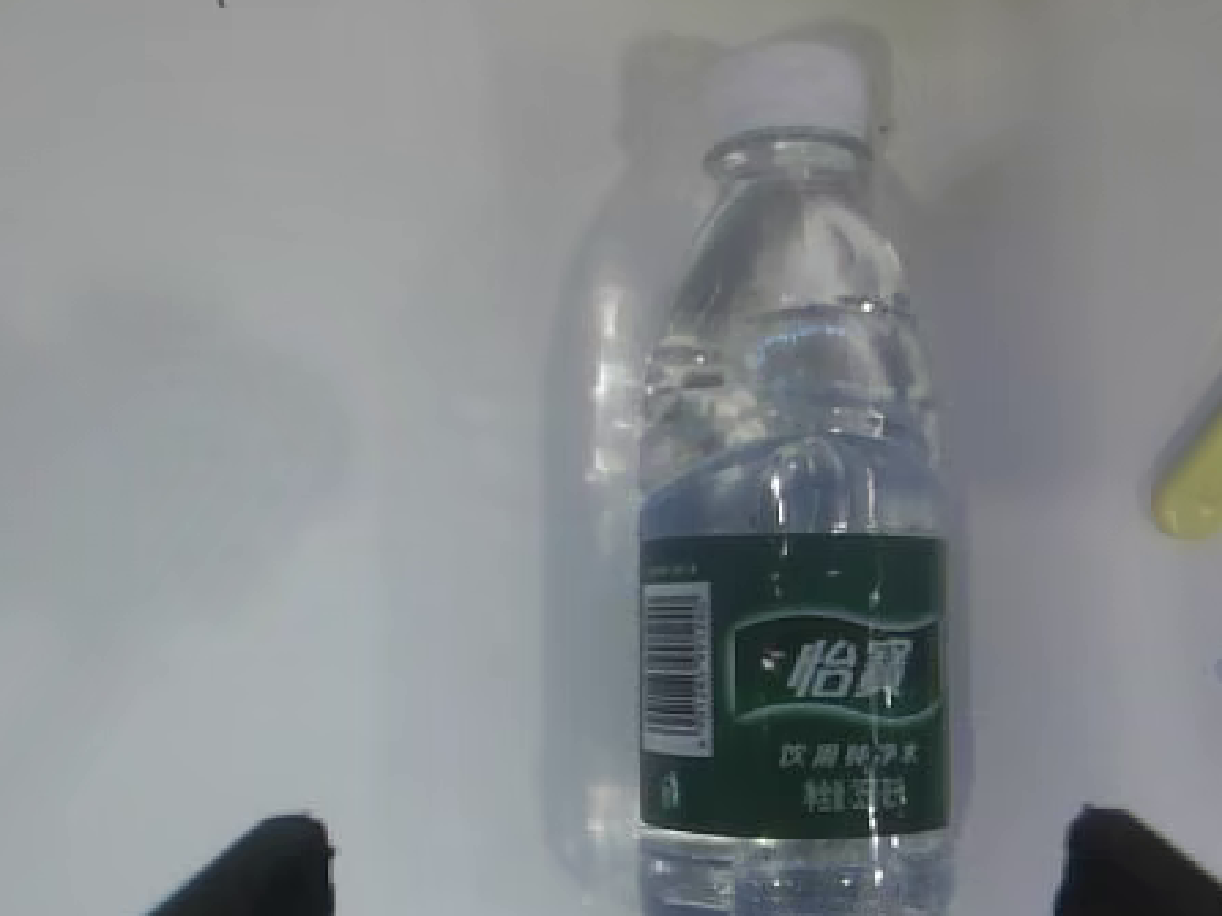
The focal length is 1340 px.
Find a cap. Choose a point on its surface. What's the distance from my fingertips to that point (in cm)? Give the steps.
Where the fingertips would meet: pixel (696, 909), depth ~ 12.0 cm
Cap: pixel (769, 86), depth ~ 25.7 cm
Ahead = object depth - fingertip depth = 25.7 - 12.0 = 13.7 cm
Right of the fingertips ~ 1.6 cm
Down from the fingertips ~ -12.1 cm
Total distance = sqrt(ahead**2 + right**2 + down**2) = sqrt(13.7**2 + 1.6**2 + (-12.1)**2) = 18.3 cm
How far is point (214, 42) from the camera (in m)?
0.287
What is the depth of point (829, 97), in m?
0.256
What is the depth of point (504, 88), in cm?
29.3
